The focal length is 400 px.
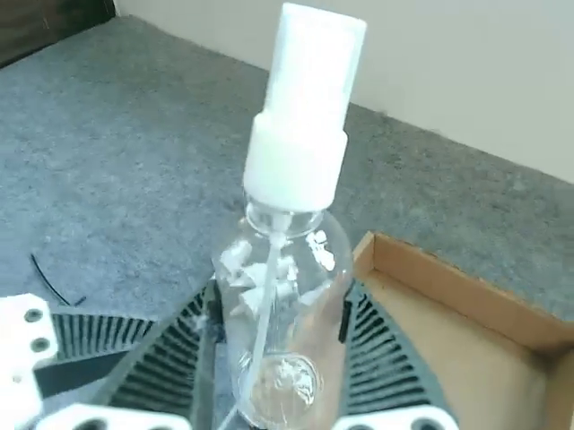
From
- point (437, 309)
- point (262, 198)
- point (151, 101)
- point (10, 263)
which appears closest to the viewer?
point (262, 198)

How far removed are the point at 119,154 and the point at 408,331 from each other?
33.0cm

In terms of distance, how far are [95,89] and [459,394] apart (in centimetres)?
50.8

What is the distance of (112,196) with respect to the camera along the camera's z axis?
1.257 ft

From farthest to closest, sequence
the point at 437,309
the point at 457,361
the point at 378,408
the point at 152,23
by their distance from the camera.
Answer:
the point at 152,23 → the point at 437,309 → the point at 457,361 → the point at 378,408

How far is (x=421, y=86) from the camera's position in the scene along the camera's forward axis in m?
0.42

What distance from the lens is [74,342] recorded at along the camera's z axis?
141mm

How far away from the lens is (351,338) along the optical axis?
0.338 feet

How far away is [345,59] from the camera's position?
0.319 feet

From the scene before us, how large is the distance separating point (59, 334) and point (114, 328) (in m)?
0.02

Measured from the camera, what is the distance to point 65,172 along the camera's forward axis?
40.6 cm

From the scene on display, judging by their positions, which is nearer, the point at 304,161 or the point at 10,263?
the point at 304,161

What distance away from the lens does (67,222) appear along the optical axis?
0.36 meters

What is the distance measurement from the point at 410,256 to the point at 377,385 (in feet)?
0.70

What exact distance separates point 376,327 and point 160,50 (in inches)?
22.21

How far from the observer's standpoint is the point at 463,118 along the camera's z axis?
1.349 feet

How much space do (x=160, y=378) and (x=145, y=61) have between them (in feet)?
1.79

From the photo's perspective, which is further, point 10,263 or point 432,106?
point 432,106

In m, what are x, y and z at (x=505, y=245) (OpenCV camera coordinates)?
(0.175, 0.025, 0.341)

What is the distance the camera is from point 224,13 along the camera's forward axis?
20.19 inches

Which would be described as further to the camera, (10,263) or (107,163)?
(107,163)

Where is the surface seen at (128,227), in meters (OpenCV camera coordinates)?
(-0.149, 0.011, 0.359)

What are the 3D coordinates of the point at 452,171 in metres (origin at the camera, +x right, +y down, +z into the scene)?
(0.153, -0.043, 0.399)
